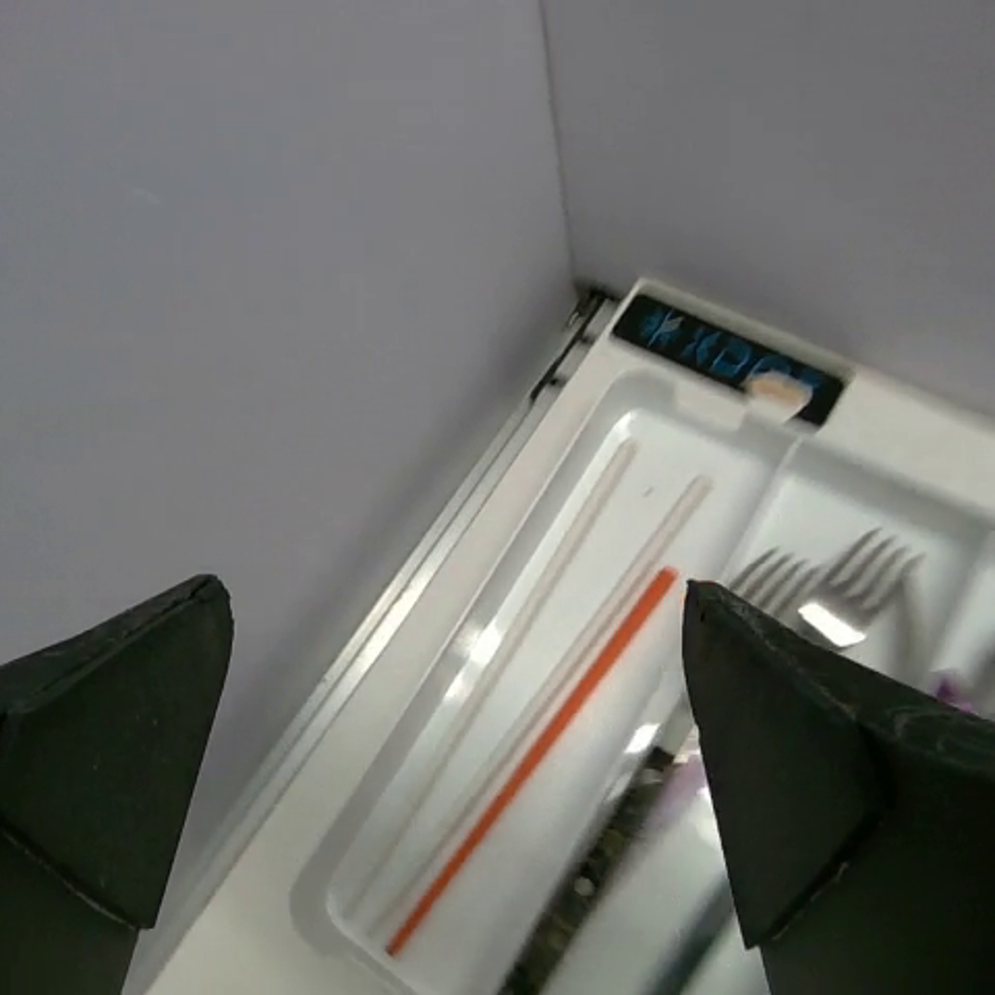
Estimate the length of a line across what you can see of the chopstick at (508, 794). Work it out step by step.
True size ≈ 19.0 cm
Opposite edges: (393, 954), (673, 568)
Apparent size = √((673 - 393)² + (954 - 568)²) = 477 px
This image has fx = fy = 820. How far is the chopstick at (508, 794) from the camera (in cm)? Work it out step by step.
Depth = focal length × true size / apparent size = 820 × 19.0 / 477 = 32.7 cm
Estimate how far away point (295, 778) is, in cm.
34.7
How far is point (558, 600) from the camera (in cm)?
35.4
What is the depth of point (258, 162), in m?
0.225
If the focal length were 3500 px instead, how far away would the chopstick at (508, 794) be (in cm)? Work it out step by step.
Depth = focal length × true size / apparent size = 3500 × 19.0 / 477 = 139.4 cm
